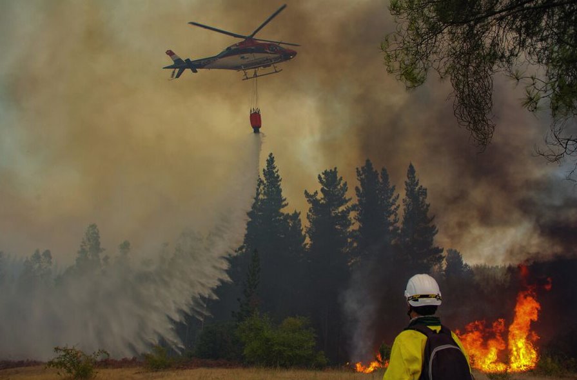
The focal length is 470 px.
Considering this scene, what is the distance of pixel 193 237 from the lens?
49.3 metres

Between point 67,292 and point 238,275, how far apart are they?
92.4 ft

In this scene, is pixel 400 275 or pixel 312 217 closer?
pixel 400 275

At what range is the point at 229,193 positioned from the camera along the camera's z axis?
50625 millimetres

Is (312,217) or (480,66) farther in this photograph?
(312,217)

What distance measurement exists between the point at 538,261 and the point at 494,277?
778 centimetres

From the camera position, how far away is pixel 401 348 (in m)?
3.82

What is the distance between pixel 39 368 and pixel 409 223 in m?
48.6

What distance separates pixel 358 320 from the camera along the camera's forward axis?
189 ft

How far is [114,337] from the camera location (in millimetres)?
47219

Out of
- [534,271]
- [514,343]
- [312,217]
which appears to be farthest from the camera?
[312,217]

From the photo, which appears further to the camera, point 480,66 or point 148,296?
point 148,296

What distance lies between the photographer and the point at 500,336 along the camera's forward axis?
133 ft

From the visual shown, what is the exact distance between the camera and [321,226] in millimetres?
72125

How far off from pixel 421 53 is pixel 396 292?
52.3 metres

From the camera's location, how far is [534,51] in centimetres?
818

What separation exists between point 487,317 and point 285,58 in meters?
33.3

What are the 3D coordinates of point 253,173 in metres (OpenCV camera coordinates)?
(-3.71, -1.75, 49.53)

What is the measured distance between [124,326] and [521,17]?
47784 millimetres

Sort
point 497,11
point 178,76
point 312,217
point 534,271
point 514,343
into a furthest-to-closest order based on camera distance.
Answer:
point 312,217 > point 178,76 > point 534,271 > point 514,343 > point 497,11

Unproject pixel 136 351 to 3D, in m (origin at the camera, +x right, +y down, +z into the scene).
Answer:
(-15.23, 16.26, 47.56)

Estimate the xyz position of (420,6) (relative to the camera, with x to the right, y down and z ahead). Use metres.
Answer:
(2.31, -3.20, 8.28)

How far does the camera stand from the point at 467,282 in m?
55.9
